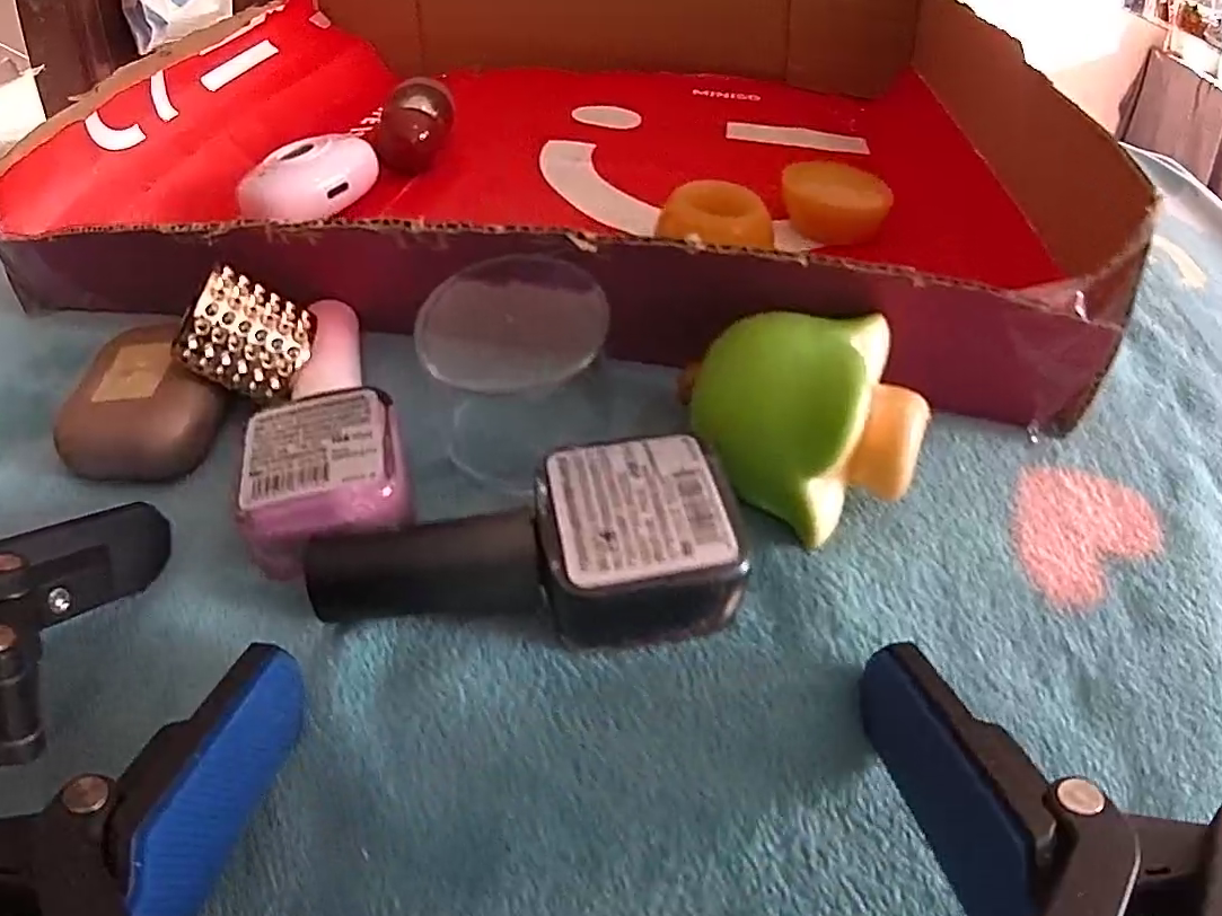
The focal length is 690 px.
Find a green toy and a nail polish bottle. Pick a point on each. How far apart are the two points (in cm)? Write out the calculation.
Green toy: at (798, 411), depth ≈ 12.0 cm
Nail polish bottle: at (322, 457), depth ≈ 12.7 cm
Difference across the image ≈ 8.9 cm
Depth difference = 12.7 − 12.0 = 0.7 cm
Total distance = √(difference across the image² + depth difference²) = √(8.9² + 0.7²) = 8.9 cm
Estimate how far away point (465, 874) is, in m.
0.091
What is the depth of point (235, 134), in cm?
27.3
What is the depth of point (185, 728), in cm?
7.9
